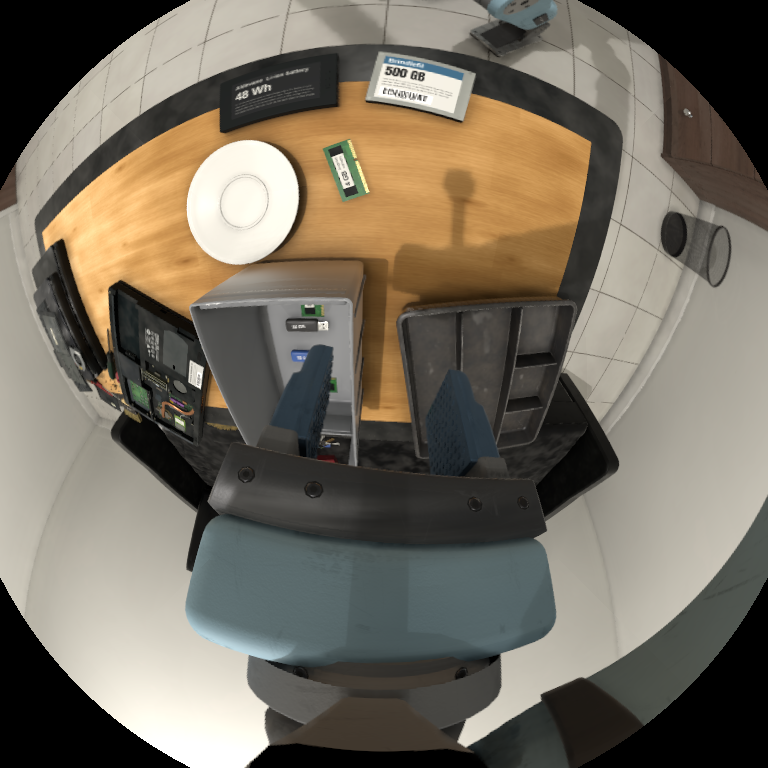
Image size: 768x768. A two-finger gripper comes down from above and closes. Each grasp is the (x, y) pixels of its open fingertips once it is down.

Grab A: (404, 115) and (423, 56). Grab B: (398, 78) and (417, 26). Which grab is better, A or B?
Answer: A

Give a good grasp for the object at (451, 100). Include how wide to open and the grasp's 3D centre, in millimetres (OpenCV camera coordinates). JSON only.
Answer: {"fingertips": [[412, 118], [429, 56]], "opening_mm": 90, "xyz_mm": [37, -298, 131]}

